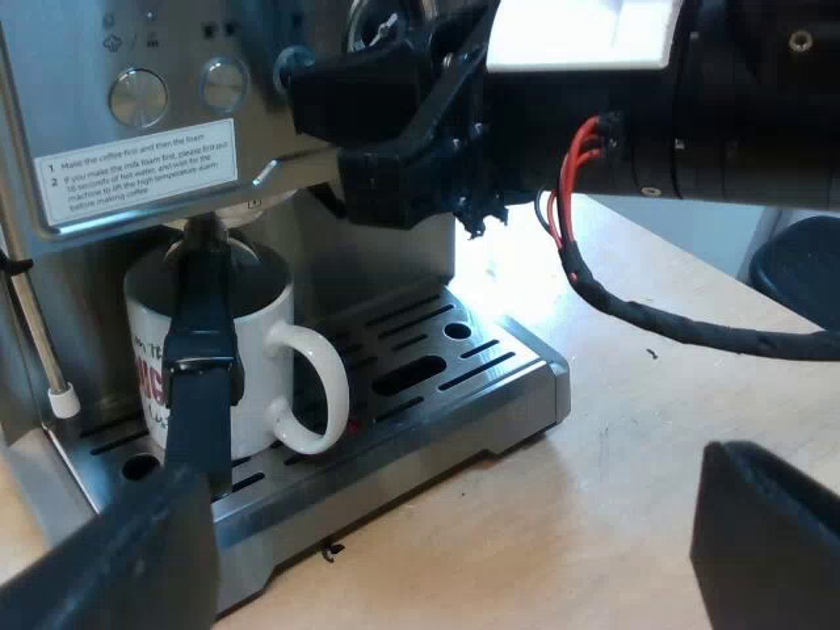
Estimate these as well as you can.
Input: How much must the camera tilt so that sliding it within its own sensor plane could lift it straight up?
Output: 36°
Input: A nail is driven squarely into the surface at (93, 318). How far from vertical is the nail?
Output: 89°
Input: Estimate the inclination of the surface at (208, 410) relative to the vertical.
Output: 87°
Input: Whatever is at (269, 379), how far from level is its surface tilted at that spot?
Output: 87°
